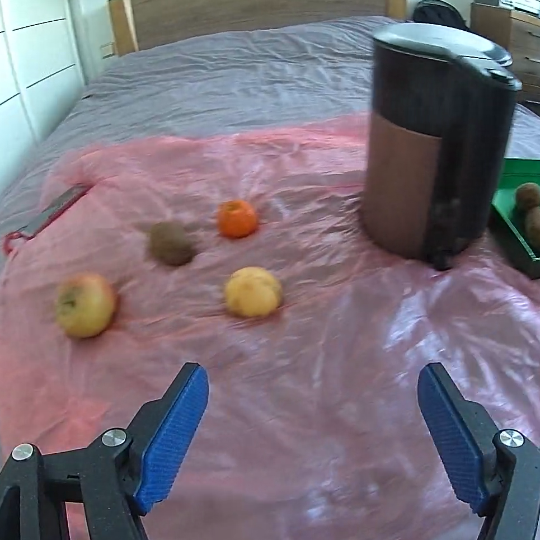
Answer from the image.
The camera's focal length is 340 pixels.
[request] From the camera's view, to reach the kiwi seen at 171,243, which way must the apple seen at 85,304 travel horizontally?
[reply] Right.
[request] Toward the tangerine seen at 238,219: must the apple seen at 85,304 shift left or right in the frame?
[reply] Right.
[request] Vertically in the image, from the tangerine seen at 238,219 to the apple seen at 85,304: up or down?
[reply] Down.
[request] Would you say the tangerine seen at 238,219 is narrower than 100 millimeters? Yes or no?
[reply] Yes.
